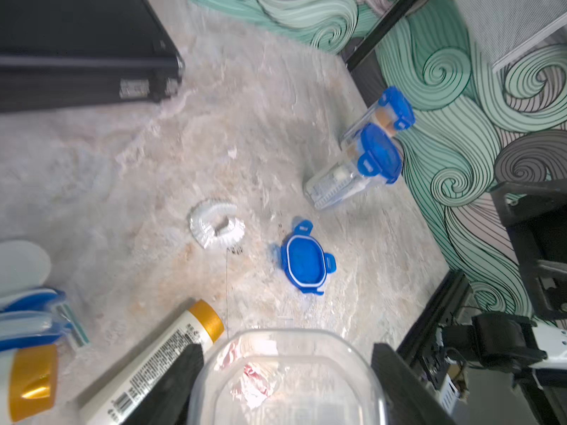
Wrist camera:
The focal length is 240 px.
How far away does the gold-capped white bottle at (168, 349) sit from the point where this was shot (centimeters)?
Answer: About 22.1 cm
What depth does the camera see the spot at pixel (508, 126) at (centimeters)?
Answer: About 60.0 cm
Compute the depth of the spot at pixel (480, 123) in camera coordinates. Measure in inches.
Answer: About 25.0 in
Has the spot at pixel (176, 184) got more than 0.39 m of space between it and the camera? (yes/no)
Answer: No
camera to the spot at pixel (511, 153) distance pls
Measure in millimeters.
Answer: About 605 mm
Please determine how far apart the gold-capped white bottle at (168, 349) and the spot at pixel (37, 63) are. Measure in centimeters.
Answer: About 26.4 cm
